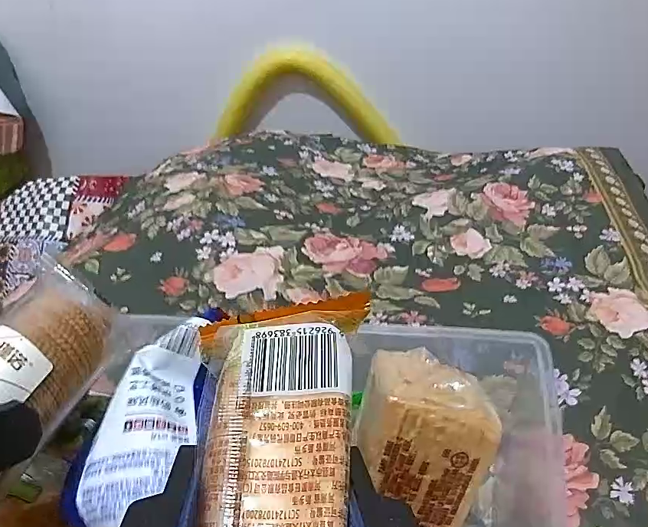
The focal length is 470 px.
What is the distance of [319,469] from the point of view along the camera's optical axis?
9.1 centimetres

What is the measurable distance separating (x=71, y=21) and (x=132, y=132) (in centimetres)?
43.6

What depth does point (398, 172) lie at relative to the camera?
0.57 meters

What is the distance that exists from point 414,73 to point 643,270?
1040mm

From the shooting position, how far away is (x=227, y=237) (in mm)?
363

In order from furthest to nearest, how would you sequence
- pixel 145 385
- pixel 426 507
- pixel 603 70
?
pixel 603 70 → pixel 145 385 → pixel 426 507

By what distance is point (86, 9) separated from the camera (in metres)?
1.15

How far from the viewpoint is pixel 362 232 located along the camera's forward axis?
1.353 feet

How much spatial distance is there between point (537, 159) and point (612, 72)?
96.8 centimetres

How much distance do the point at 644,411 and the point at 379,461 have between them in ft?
0.59

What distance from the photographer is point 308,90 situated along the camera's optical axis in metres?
1.27

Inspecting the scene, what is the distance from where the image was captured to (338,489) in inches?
3.48

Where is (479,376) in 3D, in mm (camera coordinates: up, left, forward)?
(-39, -58, 164)

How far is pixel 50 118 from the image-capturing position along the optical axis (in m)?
1.38

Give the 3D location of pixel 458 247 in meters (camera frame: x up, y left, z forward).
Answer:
(0.015, -0.110, 0.379)

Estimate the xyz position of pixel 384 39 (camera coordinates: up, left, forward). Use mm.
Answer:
(602, -174, 1163)

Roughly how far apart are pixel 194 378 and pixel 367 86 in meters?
1.23

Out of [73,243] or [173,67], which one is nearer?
[73,243]

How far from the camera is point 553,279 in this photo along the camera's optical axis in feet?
1.05

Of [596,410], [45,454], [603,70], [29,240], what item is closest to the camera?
[45,454]

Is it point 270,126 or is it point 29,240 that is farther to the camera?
point 270,126

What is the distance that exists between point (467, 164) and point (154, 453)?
0.54 metres
